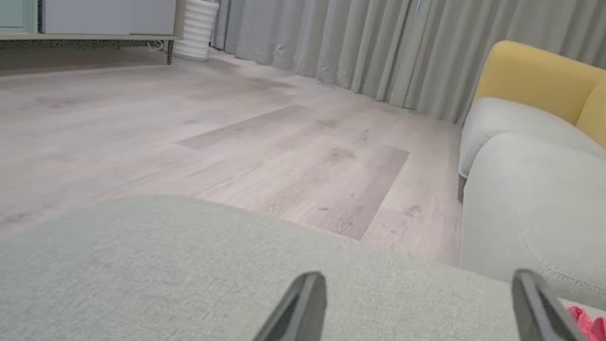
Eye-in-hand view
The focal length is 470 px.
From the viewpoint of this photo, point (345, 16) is 374.3 cm away.
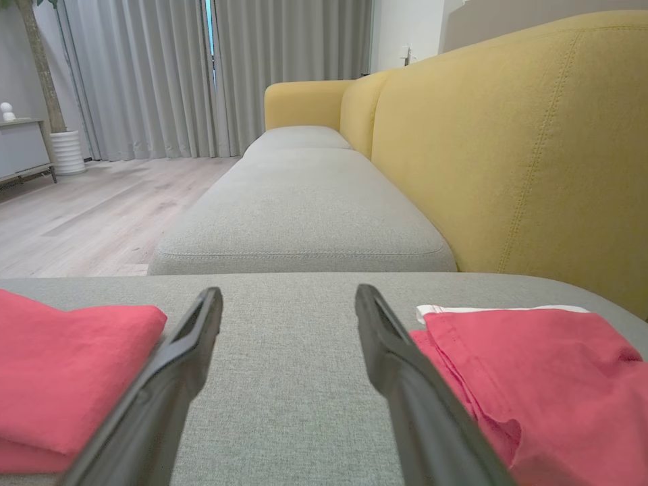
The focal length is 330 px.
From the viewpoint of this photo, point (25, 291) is 35.5 cm away.
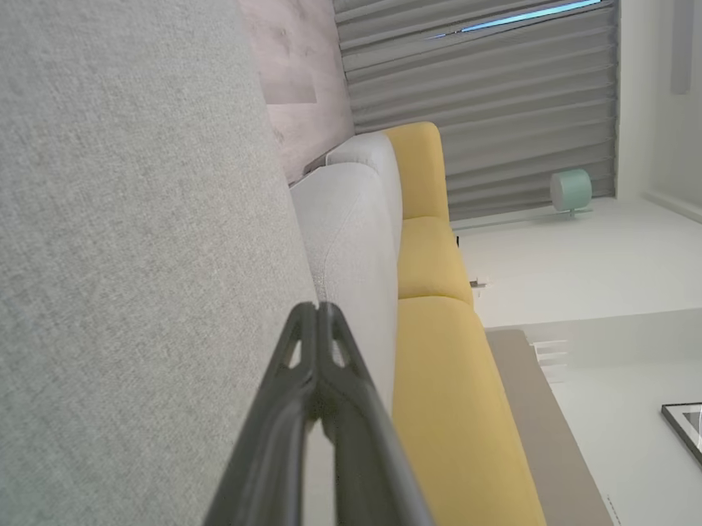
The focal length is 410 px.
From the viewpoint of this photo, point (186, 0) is 23.3 cm away.
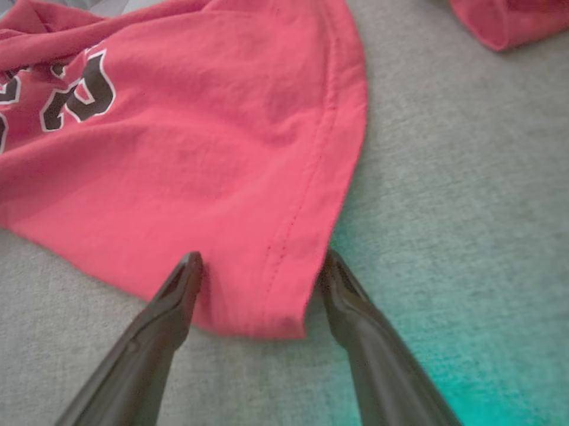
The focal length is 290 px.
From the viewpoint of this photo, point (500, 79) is 12.0 cm away.
